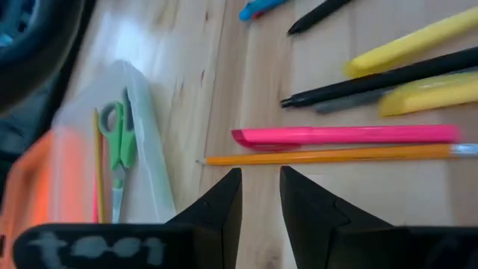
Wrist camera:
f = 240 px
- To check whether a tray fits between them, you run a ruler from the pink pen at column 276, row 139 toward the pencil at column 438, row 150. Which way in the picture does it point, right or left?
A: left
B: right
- B
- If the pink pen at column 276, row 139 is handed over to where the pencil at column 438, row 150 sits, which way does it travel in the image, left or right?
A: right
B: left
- A
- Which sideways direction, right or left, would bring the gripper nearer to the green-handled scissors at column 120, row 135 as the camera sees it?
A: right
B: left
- B
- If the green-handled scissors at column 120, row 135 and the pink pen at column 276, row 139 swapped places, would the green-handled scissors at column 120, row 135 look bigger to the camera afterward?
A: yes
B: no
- A
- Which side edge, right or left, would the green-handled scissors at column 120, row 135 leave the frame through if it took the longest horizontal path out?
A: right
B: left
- A
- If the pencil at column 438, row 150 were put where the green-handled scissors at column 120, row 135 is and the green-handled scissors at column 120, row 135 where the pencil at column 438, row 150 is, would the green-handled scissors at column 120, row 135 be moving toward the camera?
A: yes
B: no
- A
